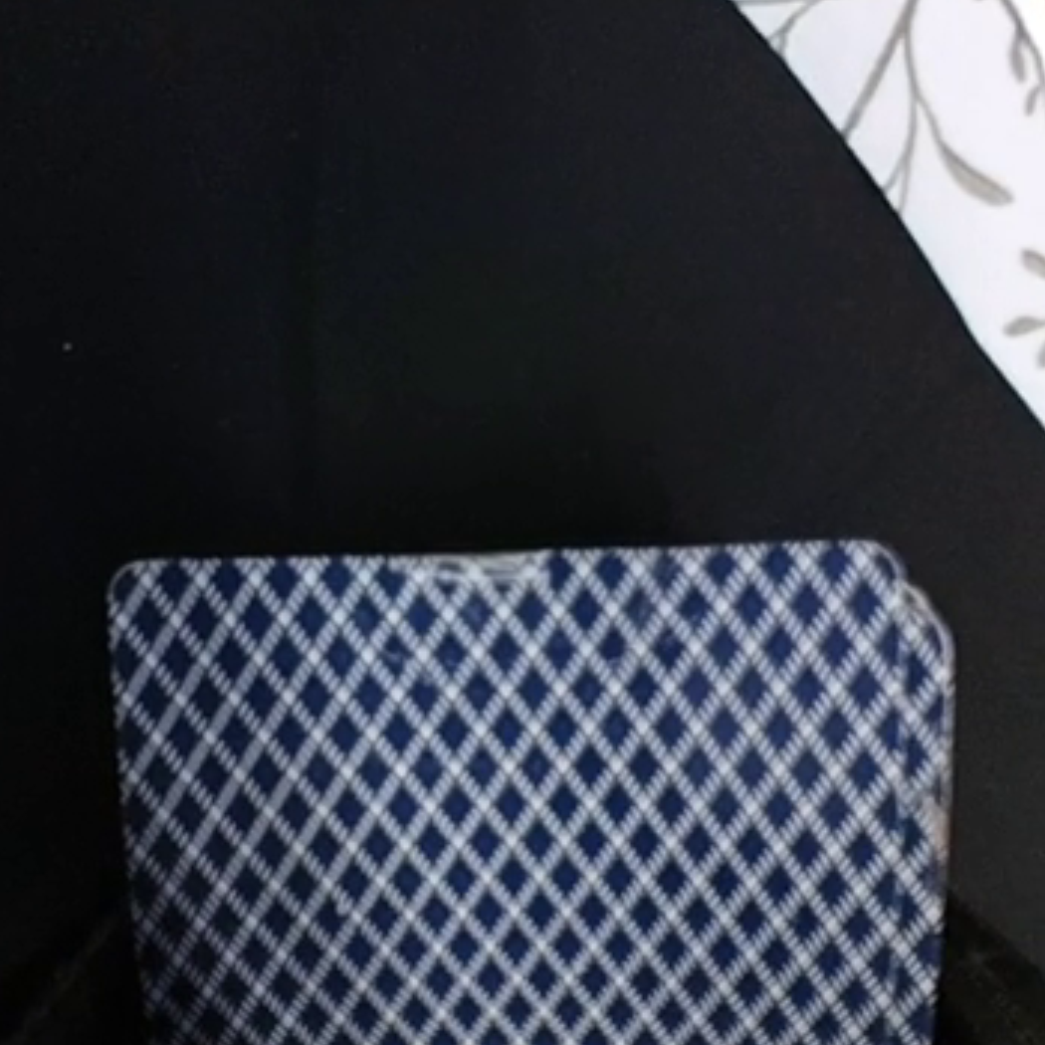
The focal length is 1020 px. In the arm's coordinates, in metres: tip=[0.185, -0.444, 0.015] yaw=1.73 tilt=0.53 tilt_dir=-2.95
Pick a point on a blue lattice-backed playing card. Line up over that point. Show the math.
Blue lattice-backed playing card: at (532, 855)
Spot straight below the gripper: (524, 940)
Error right in the picture ≈ 0.002 m
Error up in the picture ≈ 0.018 m
Picture right, in the arm's axes = (cos(yaw), sin(yaw)) = (cos(1.73), sin(1.73)) = (-0.159, 0.987)
Picture up, in the arm's axes = (-sin(yaw), cos(yaw)) = (-0.987, -0.159)
Move = error right × picture right + error up × picture up = 0.002 × (-0.159, 0.987) + 0.018 × (-0.987, -0.159) = (-0.018, -0.001) m
New position = tip + move = (0.185, -0.444) + (-0.018, -0.001) = (0.167, -0.445) m
Length of the move = √((-0.018)² + (-0.001)²) = 0.018 m
Lined up before moving (within 0.02 m)? 0.018 < 0.02, so yes
